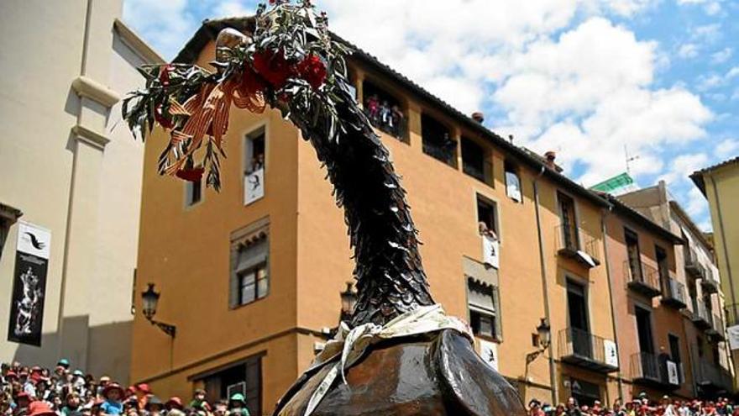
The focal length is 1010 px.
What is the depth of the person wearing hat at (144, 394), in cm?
1486.7
